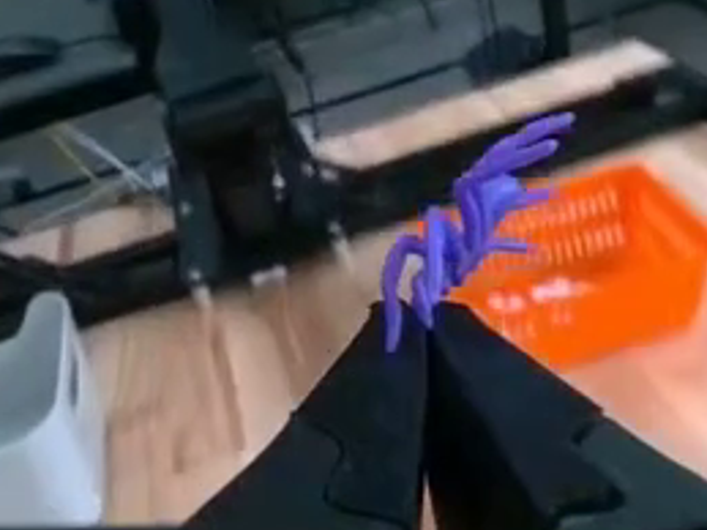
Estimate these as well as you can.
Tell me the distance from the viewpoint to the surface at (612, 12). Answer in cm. 312.8 centimetres.
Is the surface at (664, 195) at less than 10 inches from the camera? No.
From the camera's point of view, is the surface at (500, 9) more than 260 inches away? No.
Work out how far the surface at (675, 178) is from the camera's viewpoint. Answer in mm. 638 millimetres.
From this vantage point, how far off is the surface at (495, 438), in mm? 72 millimetres.
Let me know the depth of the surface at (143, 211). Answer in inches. 31.2 inches.
